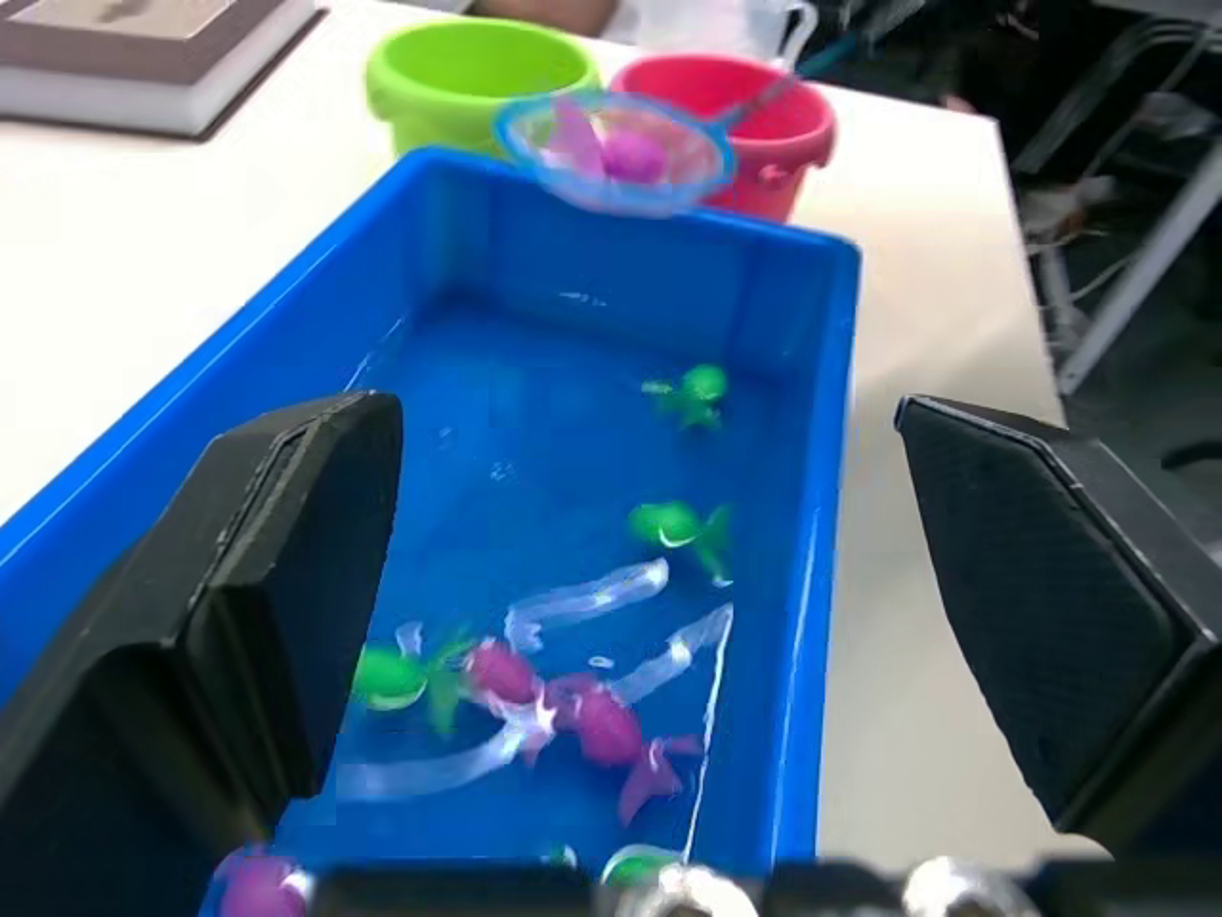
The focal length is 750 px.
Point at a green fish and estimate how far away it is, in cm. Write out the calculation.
Location: (701, 390)
Opposite edges: (684, 375), (684, 428)
Size in pixels = 428 − 375 = 53 px
True size ≈ 2.4 cm
Distance from the camera = focal length × true size ÷ size in pixels = 750 × 2.4 ÷ 53 = 34.0 cm
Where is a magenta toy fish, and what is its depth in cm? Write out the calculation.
Location: (587, 707)
Opposite edges: (586, 675), (670, 796)
Size in pixels = √((670 − 586)² + (796 − 675)²) = 147 px
True size ≈ 4.2 cm
Distance from the camera = focal length × true size ÷ size in pixels = 750 × 4.2 ÷ 147 = 21.4 cm
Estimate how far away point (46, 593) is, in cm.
18.7
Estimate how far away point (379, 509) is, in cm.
8.6
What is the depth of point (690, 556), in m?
0.264
